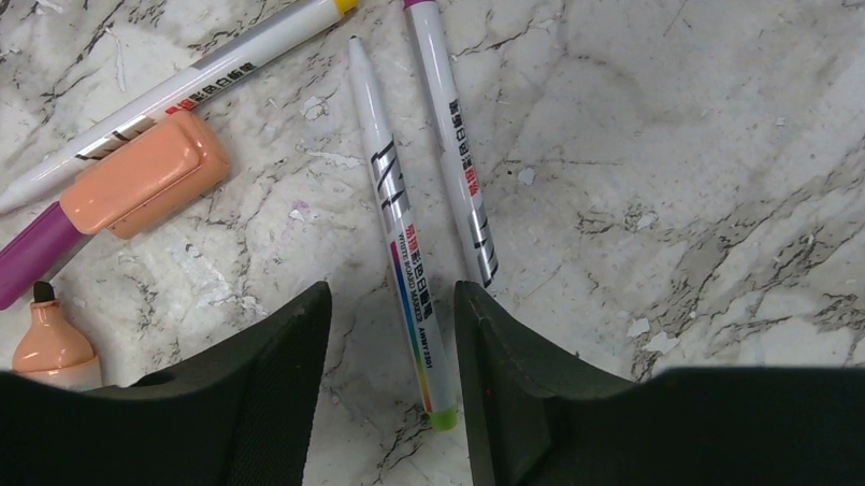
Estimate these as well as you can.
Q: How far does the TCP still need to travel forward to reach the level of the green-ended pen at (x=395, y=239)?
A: Estimated 1.1 cm.
